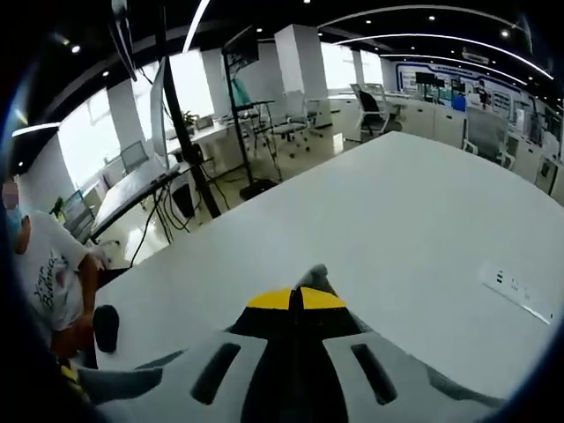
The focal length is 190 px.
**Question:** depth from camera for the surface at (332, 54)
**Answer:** Around 150.6 in.

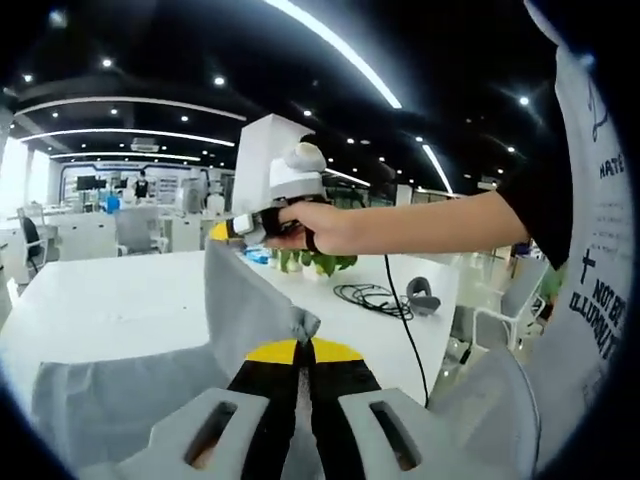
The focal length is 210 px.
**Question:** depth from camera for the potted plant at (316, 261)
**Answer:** Around 30.9 in.

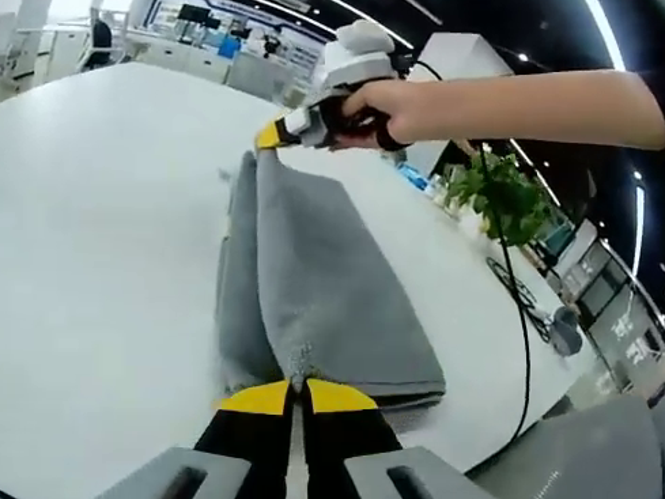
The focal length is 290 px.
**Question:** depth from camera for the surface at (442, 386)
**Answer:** Around 8.3 in.

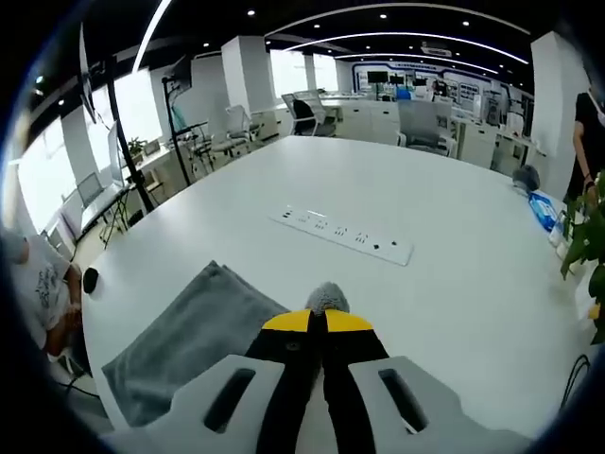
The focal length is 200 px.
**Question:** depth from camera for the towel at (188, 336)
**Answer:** Around 8.4 in.

